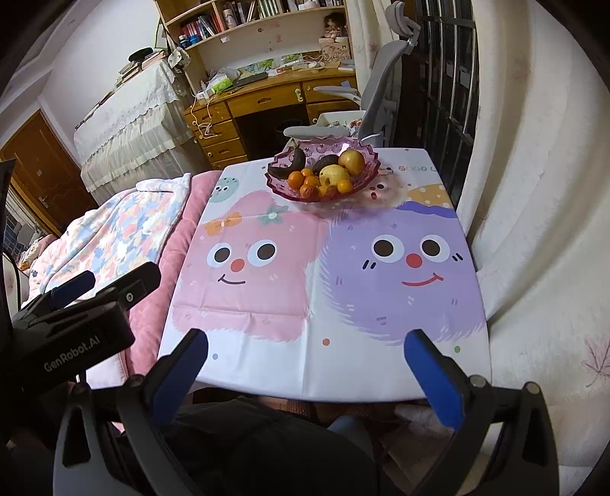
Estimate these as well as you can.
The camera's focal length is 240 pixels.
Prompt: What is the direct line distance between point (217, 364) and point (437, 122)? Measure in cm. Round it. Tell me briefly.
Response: Around 109 cm, point to point.

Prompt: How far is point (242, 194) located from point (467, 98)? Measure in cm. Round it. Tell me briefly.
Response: Close to 75 cm.

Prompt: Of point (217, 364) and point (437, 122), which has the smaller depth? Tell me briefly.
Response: Point (217, 364), I think.

